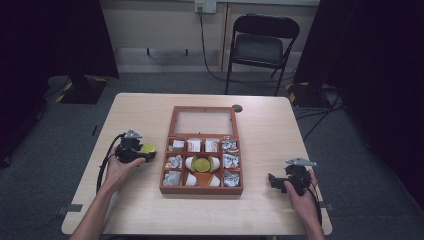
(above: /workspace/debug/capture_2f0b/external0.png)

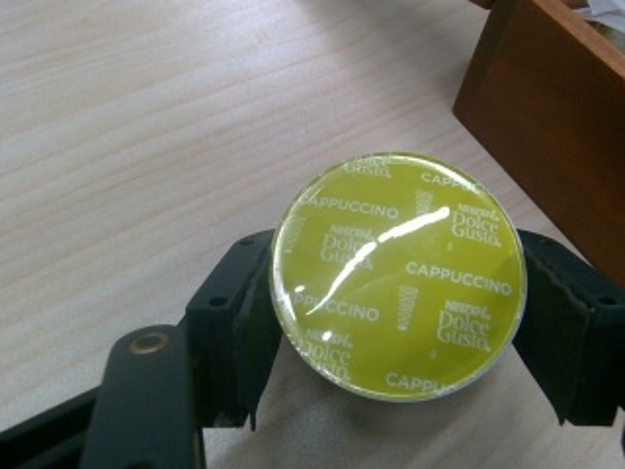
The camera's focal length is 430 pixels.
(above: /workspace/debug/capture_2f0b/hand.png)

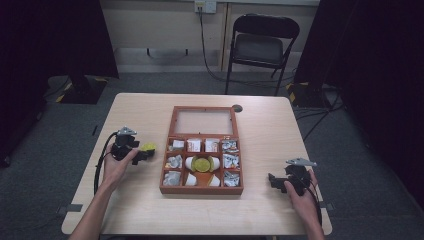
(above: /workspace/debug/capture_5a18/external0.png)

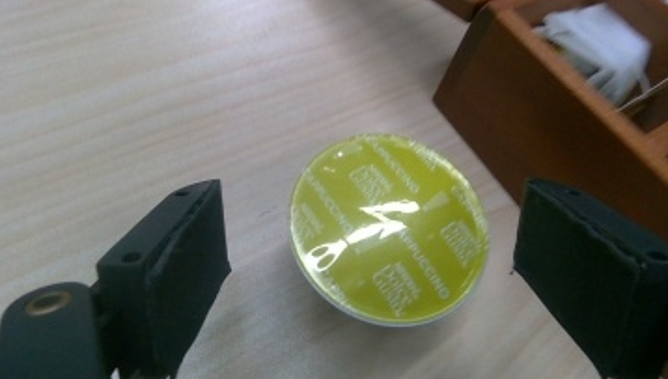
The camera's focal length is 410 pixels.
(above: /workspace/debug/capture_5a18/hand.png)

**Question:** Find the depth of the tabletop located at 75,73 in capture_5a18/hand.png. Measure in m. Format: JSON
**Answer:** {"answer_m": 0.155}

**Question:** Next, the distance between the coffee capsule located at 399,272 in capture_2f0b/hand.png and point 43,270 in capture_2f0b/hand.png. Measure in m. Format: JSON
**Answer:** {"answer_m": 0.103}

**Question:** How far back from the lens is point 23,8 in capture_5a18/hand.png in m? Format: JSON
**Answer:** {"answer_m": 0.166}

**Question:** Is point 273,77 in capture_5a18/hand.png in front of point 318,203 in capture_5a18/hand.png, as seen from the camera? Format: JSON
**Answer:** {"answer": false}

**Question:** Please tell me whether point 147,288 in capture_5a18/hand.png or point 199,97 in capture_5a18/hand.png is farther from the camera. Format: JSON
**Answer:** {"answer": "point 199,97 in capture_5a18/hand.png"}

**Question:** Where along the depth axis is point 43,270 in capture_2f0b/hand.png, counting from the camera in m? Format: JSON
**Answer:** {"answer_m": 0.125}

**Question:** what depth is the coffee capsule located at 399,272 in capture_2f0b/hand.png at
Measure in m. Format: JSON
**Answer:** {"answer_m": 0.077}

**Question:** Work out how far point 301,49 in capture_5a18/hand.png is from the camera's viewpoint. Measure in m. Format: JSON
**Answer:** {"answer_m": 0.178}

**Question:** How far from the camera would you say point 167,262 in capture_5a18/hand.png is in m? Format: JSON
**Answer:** {"answer_m": 0.069}

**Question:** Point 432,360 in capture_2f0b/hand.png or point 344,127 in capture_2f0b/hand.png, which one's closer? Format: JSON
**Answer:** {"answer": "point 432,360 in capture_2f0b/hand.png"}

